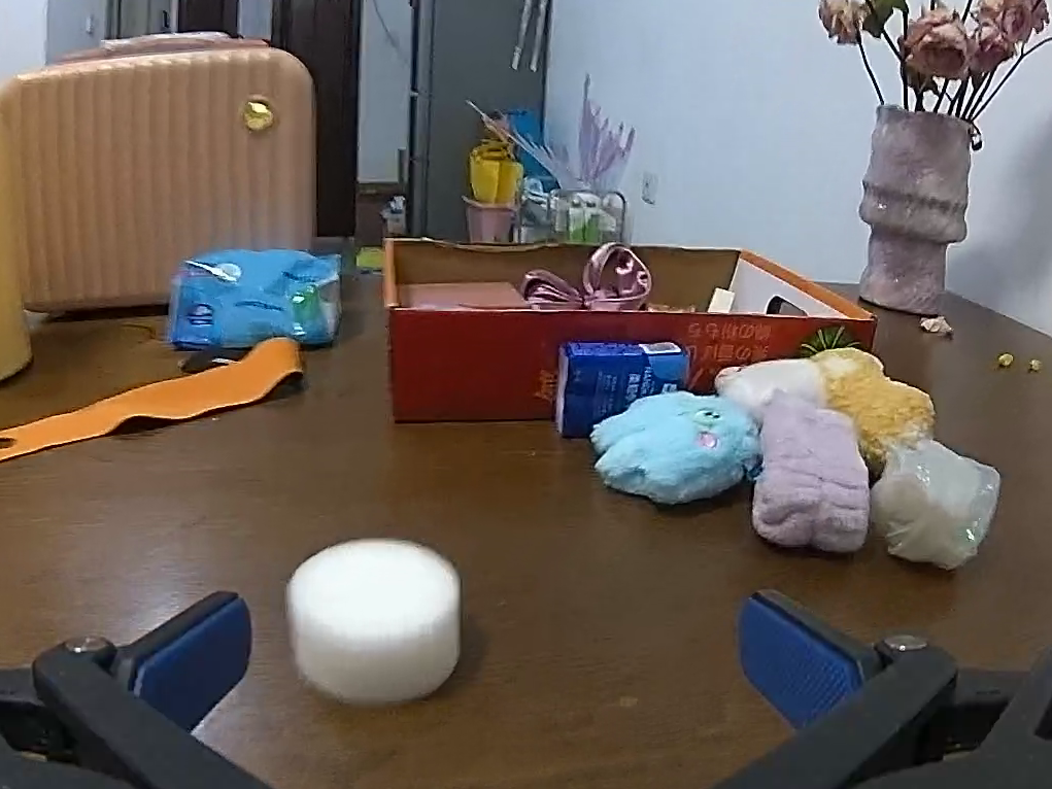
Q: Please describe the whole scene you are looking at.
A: My open gripper with blue pads faces a brown table where a white cylindrical object is closest to me. Further back are a blue box, several fluffy items, an open red box holding a shiny pink bow, an orange strap and a blue package. A peach ribbed suitcase stands at the left, and a textured vase of pink flowers is at the right.
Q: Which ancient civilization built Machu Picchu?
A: The Inca
Q: Please check if the white foam puck at pixel x=373, y=636's width goes beyond 0.042 meters. Return JSON.
A: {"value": true}
Q: Estimate the true distance between the wooden table at pixel x=604, y=548 and the white foam puck at pixel x=373, y=636. I need it in meters. Return JSON.
A: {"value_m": 0.136}
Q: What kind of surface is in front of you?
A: A brown wooden tabletop
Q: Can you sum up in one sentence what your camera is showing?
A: A white round object sits between my two gripper fingers' reach on a brown table, with soft toys, a red box and other household items behind it.
